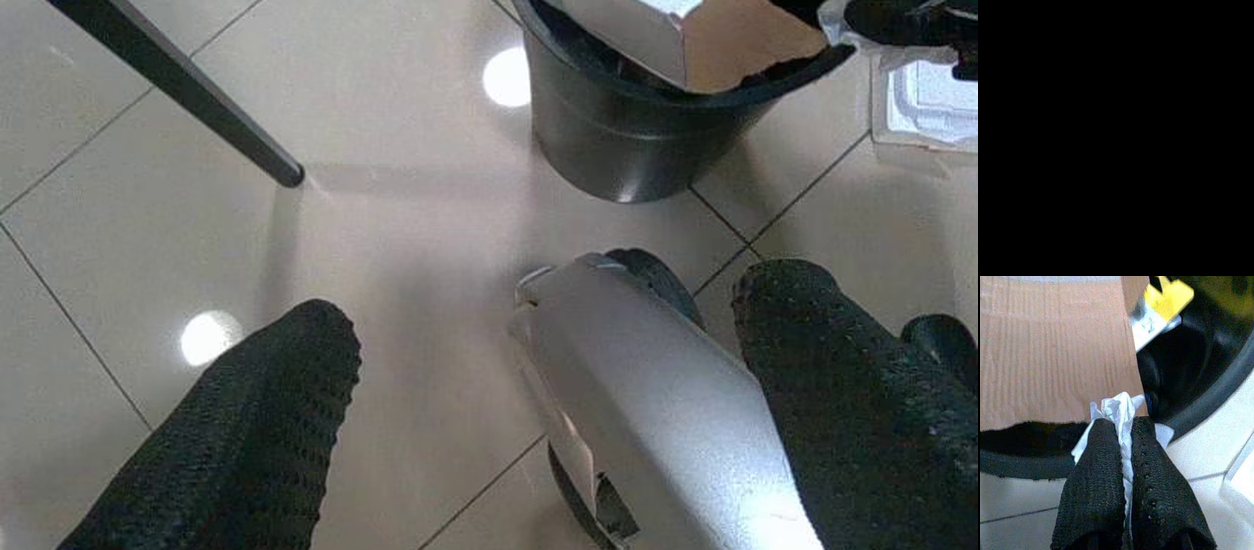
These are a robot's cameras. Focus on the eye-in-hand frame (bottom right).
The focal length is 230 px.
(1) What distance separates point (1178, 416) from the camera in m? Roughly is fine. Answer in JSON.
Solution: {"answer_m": 0.11}
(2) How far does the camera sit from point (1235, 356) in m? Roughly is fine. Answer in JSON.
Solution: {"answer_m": 0.13}
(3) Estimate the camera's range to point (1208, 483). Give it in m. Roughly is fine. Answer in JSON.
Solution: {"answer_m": 0.39}
